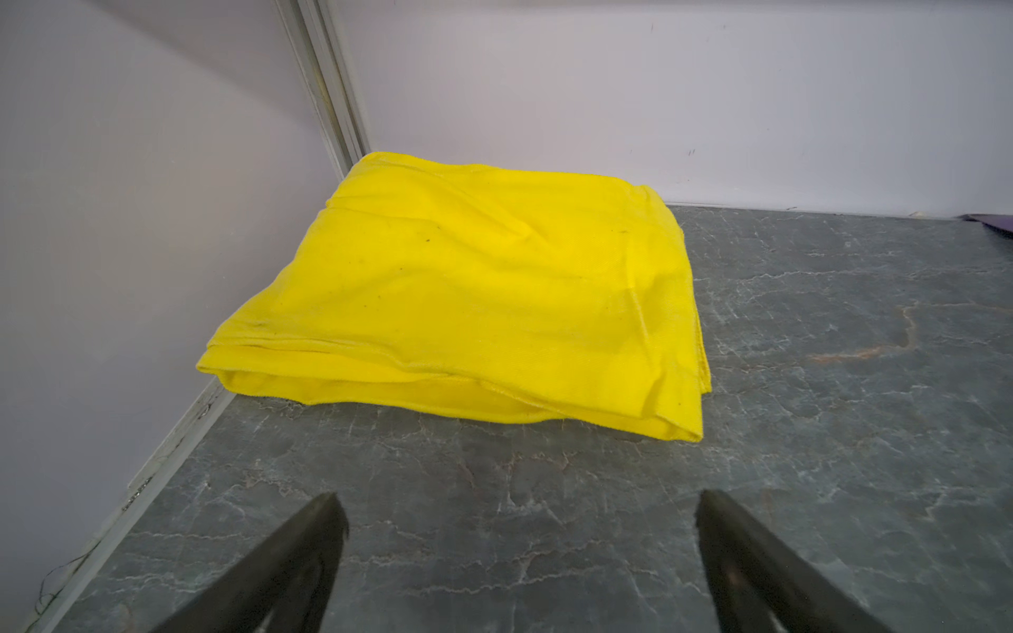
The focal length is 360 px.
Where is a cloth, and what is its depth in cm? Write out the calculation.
Position in the image: (476, 291)
Endpoints: (281, 271), (696, 312)
Span in pixels = √((696 − 281)² + (312 − 271)²) = 417 px
Actual span ≈ 32.1 cm
Depth = focal length × actual span / span in pixels = 360 × 32.1 / 417 = 27.7 cm
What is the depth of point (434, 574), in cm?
17.8
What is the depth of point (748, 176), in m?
0.397
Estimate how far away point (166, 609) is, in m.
0.173
